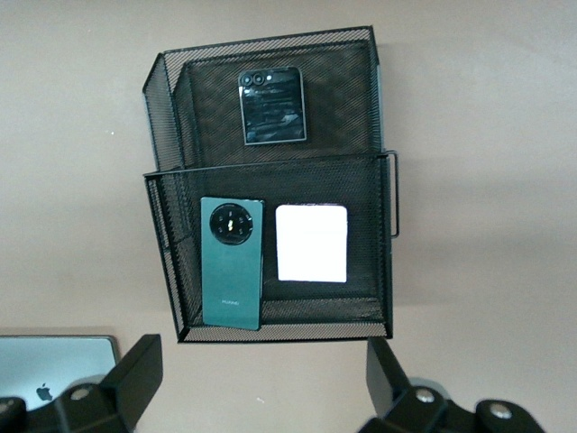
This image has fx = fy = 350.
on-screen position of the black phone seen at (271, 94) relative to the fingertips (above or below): above
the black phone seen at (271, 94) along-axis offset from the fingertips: 25.2 cm
